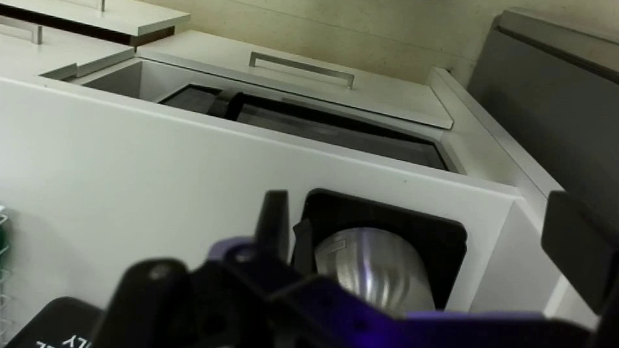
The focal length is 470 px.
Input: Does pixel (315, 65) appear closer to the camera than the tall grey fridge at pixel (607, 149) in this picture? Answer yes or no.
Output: No
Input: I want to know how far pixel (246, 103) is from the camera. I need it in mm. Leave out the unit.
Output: 944
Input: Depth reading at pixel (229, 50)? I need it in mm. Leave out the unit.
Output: 1217
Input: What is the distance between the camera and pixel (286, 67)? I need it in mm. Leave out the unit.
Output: 1146
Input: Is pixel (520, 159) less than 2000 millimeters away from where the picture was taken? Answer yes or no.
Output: Yes
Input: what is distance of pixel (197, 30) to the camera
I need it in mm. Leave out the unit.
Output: 1453
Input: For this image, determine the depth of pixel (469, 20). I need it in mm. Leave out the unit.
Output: 1372
